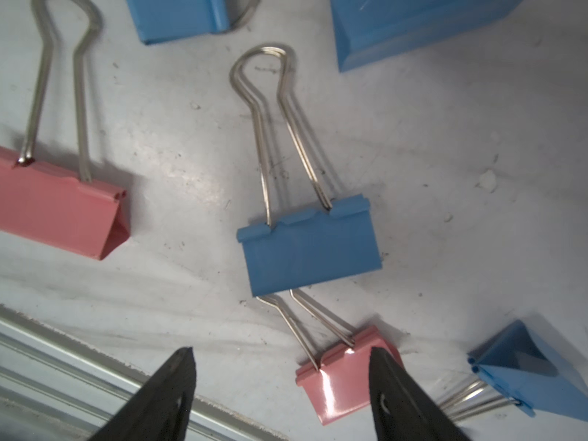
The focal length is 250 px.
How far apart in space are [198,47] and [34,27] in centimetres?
5.4

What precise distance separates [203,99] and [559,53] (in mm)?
115

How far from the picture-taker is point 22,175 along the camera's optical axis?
85 mm

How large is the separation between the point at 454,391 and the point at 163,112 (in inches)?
7.60

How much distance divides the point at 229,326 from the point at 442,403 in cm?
13.0

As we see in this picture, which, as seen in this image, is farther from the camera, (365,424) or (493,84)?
(365,424)

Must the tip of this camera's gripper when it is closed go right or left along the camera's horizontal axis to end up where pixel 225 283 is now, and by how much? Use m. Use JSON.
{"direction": "left", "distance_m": 0.028}

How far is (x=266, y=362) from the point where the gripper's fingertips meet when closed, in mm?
47

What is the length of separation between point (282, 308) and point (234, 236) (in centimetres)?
4.1

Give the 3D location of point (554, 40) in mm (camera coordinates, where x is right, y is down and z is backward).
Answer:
(80, -52, -80)

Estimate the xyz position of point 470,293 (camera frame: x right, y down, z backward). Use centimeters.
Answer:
(8.0, 3.1, -11.6)

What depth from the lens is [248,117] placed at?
0.087m

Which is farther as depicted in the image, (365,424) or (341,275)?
(365,424)

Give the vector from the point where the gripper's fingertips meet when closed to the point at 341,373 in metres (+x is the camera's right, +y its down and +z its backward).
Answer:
(0.028, 0.020, -0.029)

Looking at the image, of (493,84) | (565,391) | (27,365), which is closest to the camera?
(493,84)

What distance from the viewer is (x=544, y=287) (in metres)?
0.115

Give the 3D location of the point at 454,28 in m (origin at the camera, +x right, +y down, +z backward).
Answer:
(0.046, -0.051, -0.073)

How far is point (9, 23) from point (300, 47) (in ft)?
0.315

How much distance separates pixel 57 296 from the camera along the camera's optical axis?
119 millimetres

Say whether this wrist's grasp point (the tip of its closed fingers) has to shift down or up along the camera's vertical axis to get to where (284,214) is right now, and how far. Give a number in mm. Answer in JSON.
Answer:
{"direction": "up", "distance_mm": 53}

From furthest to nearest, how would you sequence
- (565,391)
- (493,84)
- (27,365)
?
(27,365)
(565,391)
(493,84)

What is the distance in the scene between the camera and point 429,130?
0.090 meters

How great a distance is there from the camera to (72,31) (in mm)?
77

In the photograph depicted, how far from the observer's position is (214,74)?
0.268 feet

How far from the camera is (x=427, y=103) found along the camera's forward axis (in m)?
0.086

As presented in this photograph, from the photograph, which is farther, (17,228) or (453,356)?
(453,356)

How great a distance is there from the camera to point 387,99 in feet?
0.282
